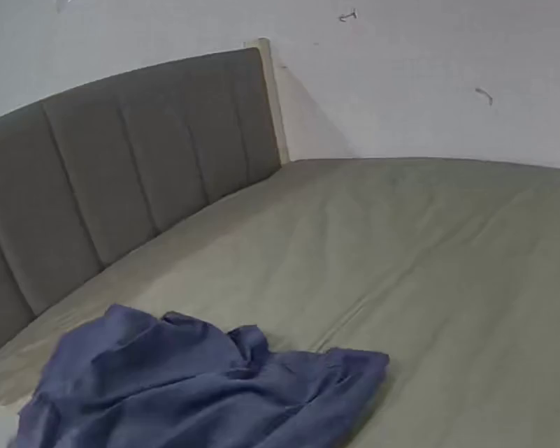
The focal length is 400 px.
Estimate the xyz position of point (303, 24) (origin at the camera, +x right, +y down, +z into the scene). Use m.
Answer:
(0.036, -0.563, 1.051)

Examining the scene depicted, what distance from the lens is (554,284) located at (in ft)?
1.233

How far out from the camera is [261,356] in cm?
36.6

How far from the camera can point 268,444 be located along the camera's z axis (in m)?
0.271

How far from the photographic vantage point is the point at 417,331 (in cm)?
36.1

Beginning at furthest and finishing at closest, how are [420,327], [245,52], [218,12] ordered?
[218,12]
[245,52]
[420,327]

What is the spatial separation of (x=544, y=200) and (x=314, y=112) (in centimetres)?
70.8

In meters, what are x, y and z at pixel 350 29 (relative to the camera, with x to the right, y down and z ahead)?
(0.155, -0.519, 0.981)

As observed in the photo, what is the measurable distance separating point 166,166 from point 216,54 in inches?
13.46

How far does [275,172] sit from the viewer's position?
1.177 meters

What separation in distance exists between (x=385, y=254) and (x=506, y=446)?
333 mm

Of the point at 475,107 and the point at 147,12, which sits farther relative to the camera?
the point at 147,12

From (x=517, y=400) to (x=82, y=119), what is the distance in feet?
2.686

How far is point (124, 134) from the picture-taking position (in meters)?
0.796

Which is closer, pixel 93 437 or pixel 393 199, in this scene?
pixel 93 437

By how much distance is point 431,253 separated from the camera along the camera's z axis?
500 millimetres

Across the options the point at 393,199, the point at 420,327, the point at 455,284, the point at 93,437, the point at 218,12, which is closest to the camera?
the point at 93,437

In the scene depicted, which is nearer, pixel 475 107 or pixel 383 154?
pixel 475 107

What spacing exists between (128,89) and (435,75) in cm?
68.8

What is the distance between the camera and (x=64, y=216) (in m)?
0.701

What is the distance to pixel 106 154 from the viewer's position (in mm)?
767

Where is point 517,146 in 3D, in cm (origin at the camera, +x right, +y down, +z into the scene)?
(54.5, -21.4, 83.1)

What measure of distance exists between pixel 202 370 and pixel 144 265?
1.299 feet
